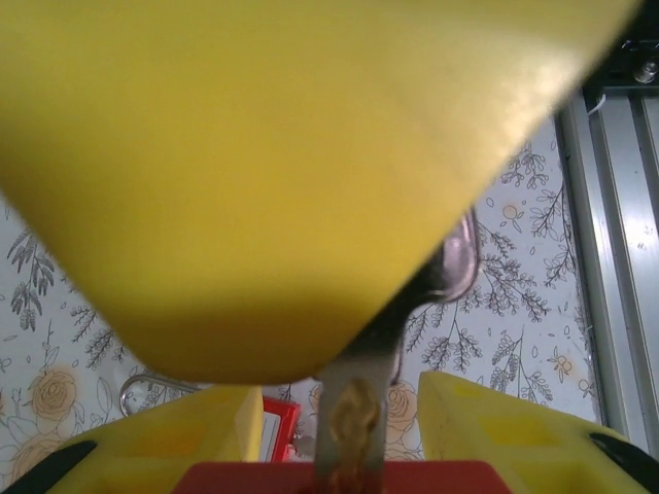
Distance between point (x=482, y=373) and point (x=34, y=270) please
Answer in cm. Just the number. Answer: 28.7
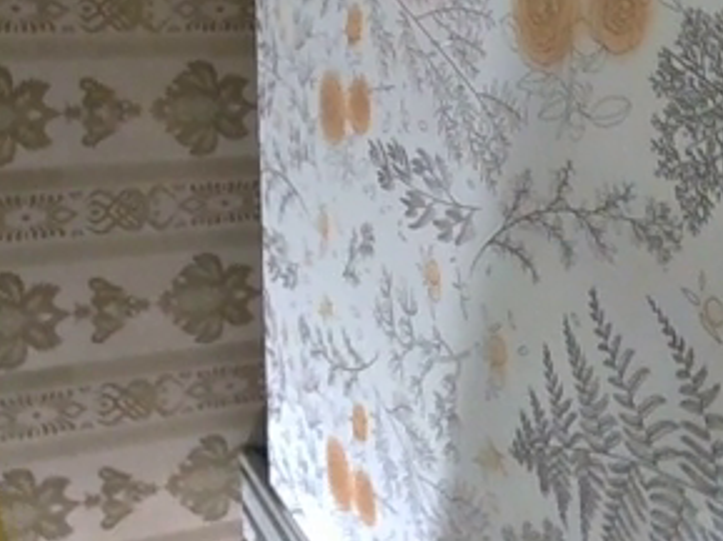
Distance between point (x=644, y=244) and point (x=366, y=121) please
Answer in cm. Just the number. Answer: 21.5
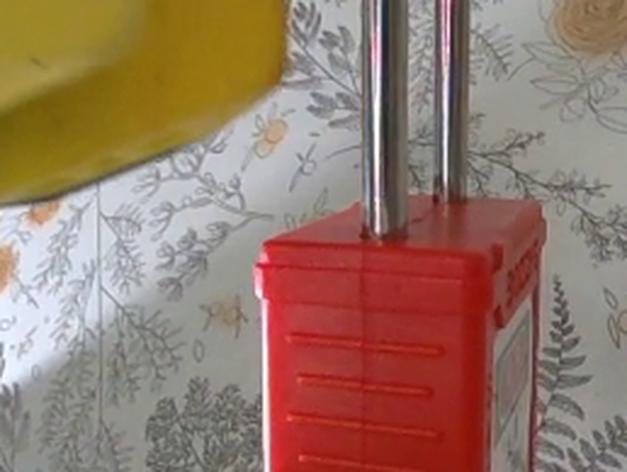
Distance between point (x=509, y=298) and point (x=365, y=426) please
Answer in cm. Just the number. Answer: 1.7
